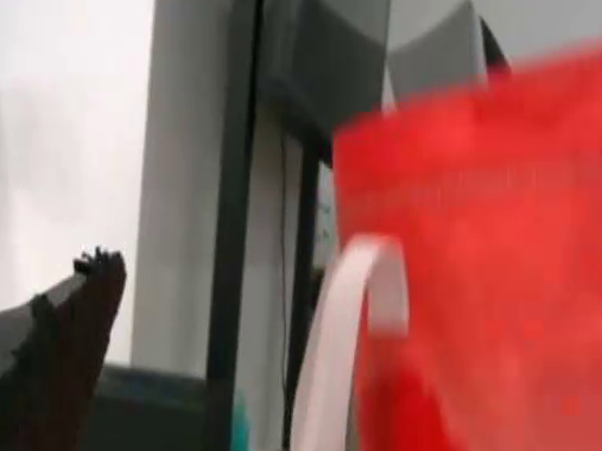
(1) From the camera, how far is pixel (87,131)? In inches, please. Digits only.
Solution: 35.0
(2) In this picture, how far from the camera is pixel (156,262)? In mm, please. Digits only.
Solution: 914
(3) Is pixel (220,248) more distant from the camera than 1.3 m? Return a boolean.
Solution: false
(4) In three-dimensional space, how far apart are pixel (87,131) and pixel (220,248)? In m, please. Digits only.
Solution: 0.244
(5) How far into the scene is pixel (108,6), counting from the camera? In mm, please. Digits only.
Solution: 886
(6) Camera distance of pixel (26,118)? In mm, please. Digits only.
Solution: 916
